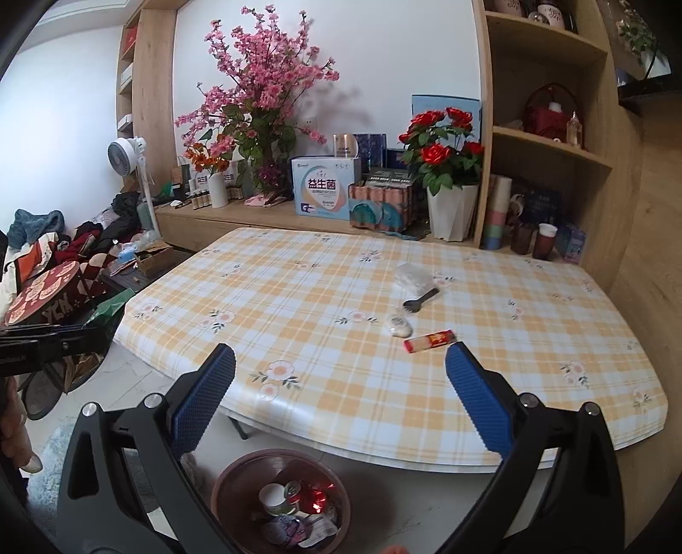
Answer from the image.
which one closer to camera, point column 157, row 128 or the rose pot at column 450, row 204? the rose pot at column 450, row 204
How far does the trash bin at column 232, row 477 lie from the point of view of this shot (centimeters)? 37.4 centimetres
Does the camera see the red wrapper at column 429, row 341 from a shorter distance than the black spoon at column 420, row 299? yep
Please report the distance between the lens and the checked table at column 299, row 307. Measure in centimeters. 47.5 centimetres
